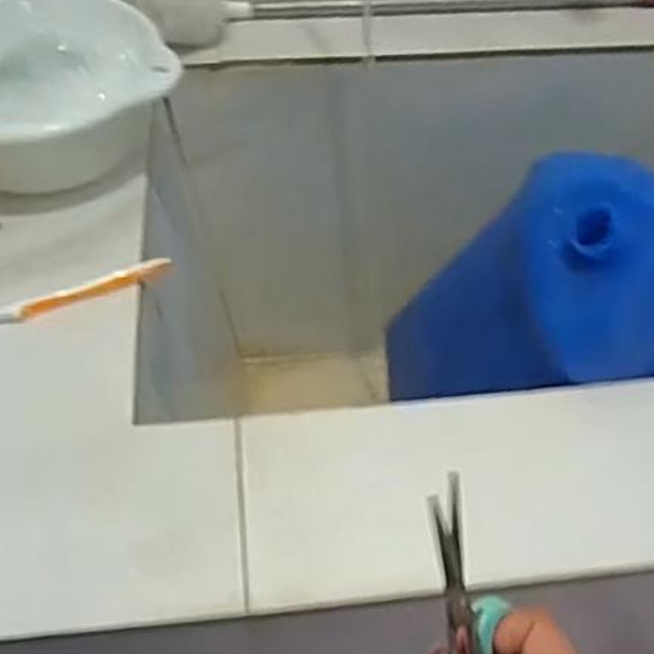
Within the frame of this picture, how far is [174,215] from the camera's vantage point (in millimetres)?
803

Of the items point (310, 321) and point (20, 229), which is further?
point (310, 321)

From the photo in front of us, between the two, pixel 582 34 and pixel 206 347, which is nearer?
pixel 582 34

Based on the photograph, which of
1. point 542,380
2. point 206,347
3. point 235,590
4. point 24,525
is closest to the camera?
point 235,590

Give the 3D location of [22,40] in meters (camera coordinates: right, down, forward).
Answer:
(-0.239, -0.225, 0.702)

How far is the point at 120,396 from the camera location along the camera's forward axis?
0.572 meters

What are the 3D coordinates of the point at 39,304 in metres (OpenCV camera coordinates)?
(-0.196, -0.015, 0.602)

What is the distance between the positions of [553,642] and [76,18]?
62.3 centimetres

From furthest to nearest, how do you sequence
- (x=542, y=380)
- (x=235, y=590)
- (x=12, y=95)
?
1. (x=12, y=95)
2. (x=542, y=380)
3. (x=235, y=590)

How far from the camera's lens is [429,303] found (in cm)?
76.6

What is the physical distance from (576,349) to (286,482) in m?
0.212

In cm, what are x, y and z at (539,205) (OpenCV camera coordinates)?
(14.8, -8.5, 59.8)

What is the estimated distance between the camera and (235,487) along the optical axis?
517 mm

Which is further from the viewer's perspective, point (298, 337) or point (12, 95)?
point (298, 337)

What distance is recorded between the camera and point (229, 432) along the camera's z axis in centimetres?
54.6

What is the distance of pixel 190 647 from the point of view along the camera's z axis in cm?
50.7

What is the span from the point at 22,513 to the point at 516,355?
34.4 centimetres

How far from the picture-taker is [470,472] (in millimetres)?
535

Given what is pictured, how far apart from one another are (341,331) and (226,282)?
155 mm

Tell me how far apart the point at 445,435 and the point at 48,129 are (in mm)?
360

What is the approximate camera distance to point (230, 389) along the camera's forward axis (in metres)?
1.103

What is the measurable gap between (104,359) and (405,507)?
22.5 centimetres

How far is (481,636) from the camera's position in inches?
11.77
